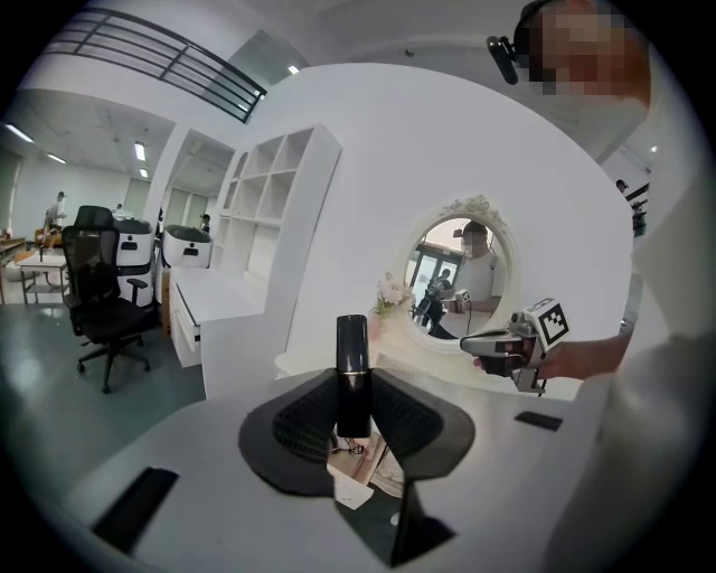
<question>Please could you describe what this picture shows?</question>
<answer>A gripper holds a shiny black tube in front of a white vanity mirror, while a person beside it holds another device in a bright room with office furniture.</answer>
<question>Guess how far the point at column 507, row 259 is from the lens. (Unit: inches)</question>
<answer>22.9</answer>
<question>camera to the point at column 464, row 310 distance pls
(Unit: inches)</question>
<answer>27.0</answer>
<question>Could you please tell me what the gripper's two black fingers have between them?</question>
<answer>A shiny black tube</answer>
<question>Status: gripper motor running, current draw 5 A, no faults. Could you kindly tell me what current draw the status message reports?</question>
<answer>5 A</answer>
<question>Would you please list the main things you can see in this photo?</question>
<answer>I can see a black tube between gripper fingers, an ornate mirror, pink flowers, a white desk with shelves, a black office chair, and a person holding a device with a patterned block.</answer>
